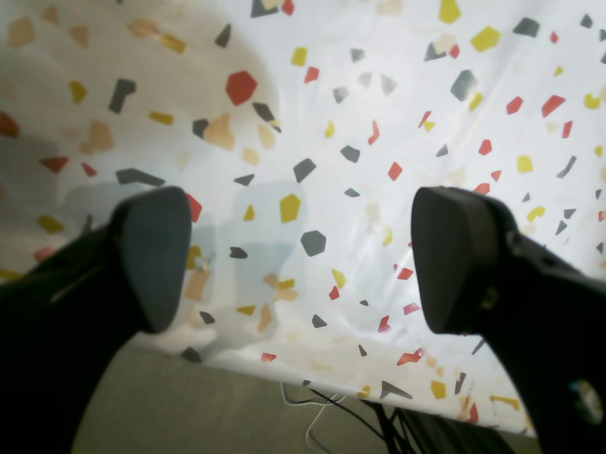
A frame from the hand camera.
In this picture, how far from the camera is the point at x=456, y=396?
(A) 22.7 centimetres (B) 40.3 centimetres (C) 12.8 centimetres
(A)
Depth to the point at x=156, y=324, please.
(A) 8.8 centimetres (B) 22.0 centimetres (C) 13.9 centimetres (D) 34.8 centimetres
(A)
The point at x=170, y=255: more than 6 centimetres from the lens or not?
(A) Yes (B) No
(A)
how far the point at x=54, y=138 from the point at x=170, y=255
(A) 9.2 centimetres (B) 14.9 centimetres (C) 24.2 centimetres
(A)
